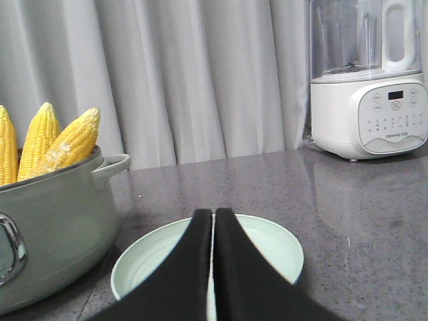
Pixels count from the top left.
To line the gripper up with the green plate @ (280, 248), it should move 0.079 metres to the right and 0.156 metres down.
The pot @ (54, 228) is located 0.268 metres from the end effector's fingertips.
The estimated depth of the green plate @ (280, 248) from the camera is 0.363 metres.
